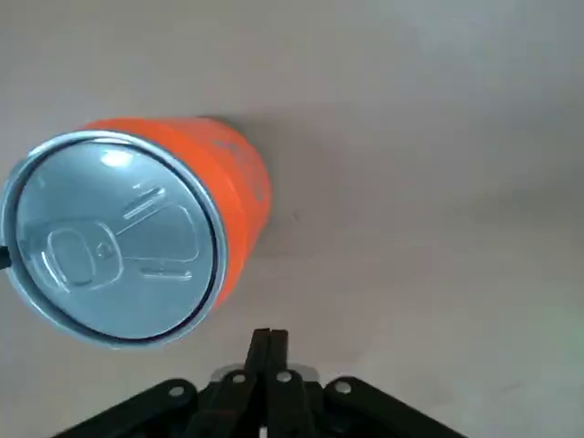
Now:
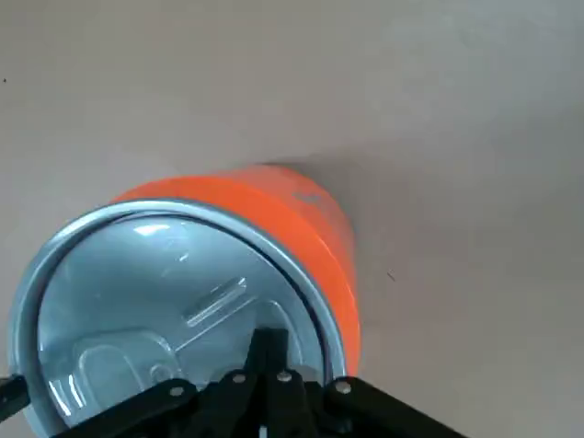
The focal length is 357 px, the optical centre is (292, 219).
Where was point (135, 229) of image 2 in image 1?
[92, 150]
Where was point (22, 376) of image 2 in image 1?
[6, 247]
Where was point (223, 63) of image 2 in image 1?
[174, 26]
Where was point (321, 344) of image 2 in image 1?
[210, 235]
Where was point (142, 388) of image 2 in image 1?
[91, 259]
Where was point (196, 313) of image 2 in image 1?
[130, 209]
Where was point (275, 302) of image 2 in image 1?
[184, 208]
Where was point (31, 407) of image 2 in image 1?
[11, 267]
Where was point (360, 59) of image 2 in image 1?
[286, 39]
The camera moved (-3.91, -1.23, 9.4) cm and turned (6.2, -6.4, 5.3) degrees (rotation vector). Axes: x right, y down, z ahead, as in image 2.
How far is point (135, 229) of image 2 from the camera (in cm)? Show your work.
Match in image 1: (92, 150)
Lens distortion: small
Corrected for the turn = (92, 150) rotated by (-6.2, 6.4, -5.3) degrees = (140, 208)
Parallax in y = 208 - 229 = -21 px
Pixels from centre = 208 - 219 = -11 px
Depth = (focal length * move down - pixels from centre * move ahead) / parallax = (357 * (-1.23) - (-11) * 9.4) / (-21) = (-439.11 - (-103.4)) / (-21) = -335.71 / (-21) = 16.0 cm
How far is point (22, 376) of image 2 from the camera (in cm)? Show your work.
Match in image 1: (6, 247)
Lens distortion: small
Corrected for the turn = (6, 247) rotated by (-6.2, 6.4, -5.3) degrees = (67, 306)
Parallax in y = 306 - 376 = -70 px
Pixels from centre = 306 - 219 = 87 px
Depth = (focal length * move down - pixels from centre * move ahead) / parallax = (357 * (-1.23) - 87 * 9.4) / (-70) = (-439.11 - 817.8) / (-70) = -1256.91 / (-70) = 18.0 cm
